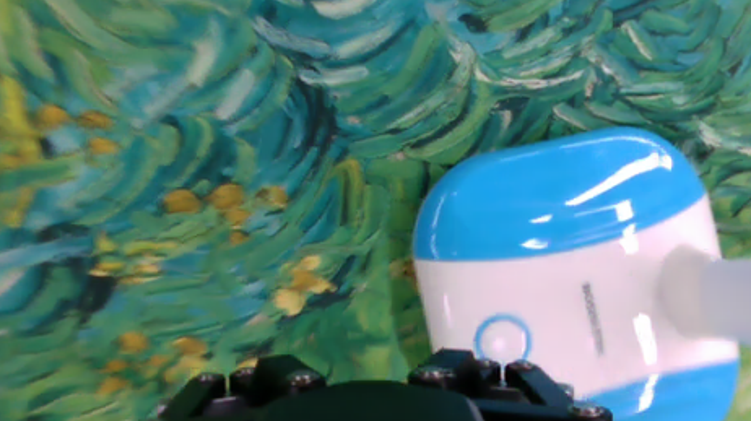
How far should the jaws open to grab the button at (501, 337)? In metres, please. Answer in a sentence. Width-wise, the button at (501, 337) comes in at 0.026 metres.
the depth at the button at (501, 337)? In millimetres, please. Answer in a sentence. Along the camera's viewing axis, the button at (501, 337) is 347 millimetres out.
